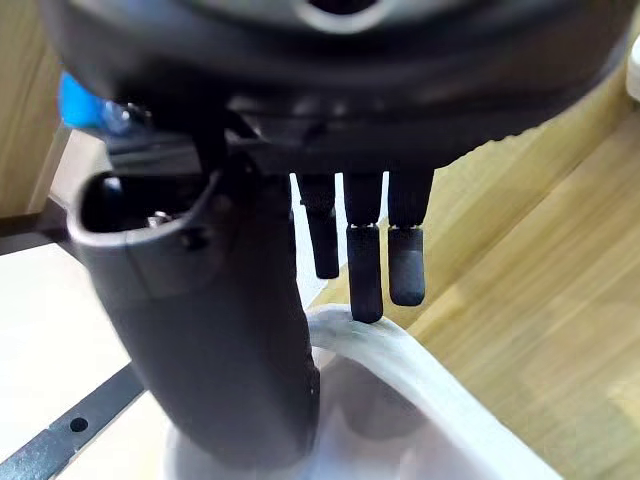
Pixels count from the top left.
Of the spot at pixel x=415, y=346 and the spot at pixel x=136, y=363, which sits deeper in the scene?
the spot at pixel x=415, y=346
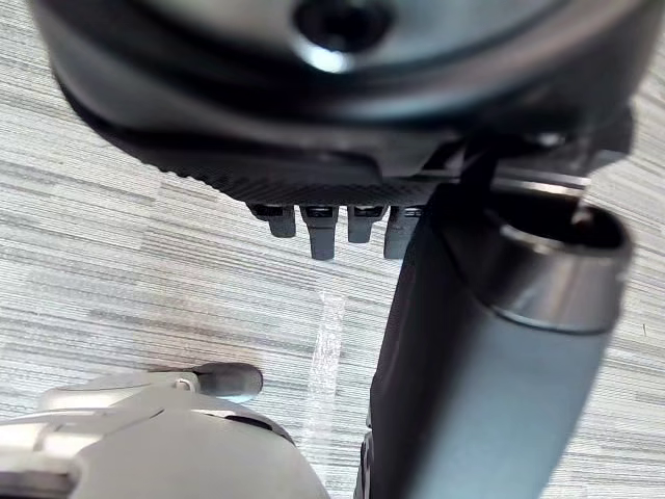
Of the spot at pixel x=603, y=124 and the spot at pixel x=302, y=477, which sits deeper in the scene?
the spot at pixel x=302, y=477
